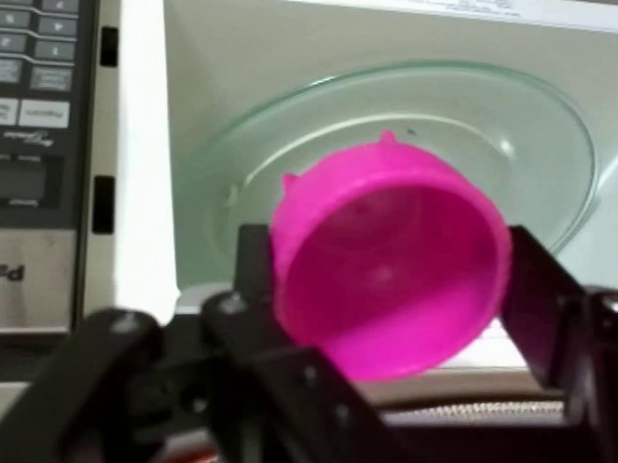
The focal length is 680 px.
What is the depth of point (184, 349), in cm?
11.7
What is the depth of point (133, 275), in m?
0.260
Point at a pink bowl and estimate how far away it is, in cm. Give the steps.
Pixel: (389, 231)
Endpoints: (334, 153), (436, 364)
Apparent size = √((436 - 334)² + (364 - 153)²) = 234 px
True size ≈ 5.9 cm
Distance from the camera = focal length · true size / apparent size = 680 · 5.9 / 234 = 17.1 cm
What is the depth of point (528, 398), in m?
0.287
